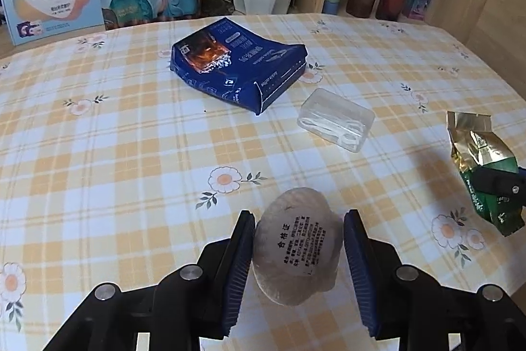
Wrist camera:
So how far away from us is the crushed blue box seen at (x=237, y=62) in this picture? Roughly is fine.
around 38 centimetres
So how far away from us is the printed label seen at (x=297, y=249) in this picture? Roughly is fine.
around 11 centimetres
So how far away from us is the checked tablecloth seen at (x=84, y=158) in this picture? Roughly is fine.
around 25 centimetres
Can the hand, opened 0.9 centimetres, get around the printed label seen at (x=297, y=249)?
nope
